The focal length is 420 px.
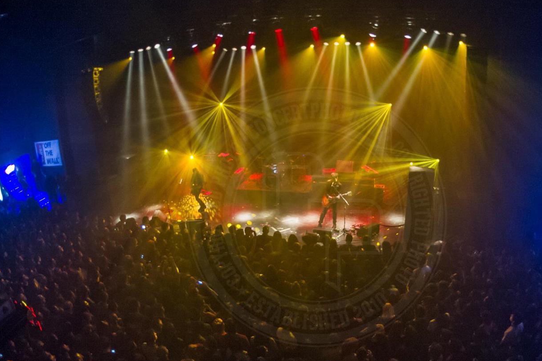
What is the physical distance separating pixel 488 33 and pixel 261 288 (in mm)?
7843

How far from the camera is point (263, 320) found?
5559mm

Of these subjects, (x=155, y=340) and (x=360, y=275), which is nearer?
(x=155, y=340)

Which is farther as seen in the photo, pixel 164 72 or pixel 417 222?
pixel 164 72

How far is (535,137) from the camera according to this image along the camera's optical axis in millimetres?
10906

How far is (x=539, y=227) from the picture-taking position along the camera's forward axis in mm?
10859

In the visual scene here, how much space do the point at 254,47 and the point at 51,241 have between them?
12.6m

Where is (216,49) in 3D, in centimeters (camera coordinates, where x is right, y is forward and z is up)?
(-215, 1845, 534)

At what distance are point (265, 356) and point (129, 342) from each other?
5.57ft

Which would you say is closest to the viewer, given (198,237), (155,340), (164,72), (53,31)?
(155,340)

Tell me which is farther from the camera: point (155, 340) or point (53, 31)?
point (53, 31)

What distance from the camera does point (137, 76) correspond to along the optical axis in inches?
705

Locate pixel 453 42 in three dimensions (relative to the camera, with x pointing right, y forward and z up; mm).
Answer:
(5706, 13110, 4294)

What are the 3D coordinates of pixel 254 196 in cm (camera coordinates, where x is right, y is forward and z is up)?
(-56, 1548, -60)

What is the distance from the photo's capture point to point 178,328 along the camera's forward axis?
5259mm

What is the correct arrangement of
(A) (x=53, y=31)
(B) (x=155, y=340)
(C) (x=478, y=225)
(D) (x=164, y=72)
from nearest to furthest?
(B) (x=155, y=340) → (A) (x=53, y=31) → (C) (x=478, y=225) → (D) (x=164, y=72)

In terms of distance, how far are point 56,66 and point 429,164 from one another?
1301 cm

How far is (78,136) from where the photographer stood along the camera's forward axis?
14966 mm

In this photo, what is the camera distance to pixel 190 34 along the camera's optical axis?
12002mm

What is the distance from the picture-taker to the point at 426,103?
16618 mm

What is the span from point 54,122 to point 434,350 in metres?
13.8

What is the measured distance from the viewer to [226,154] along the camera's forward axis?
1970 centimetres

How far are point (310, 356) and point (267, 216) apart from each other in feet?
29.8
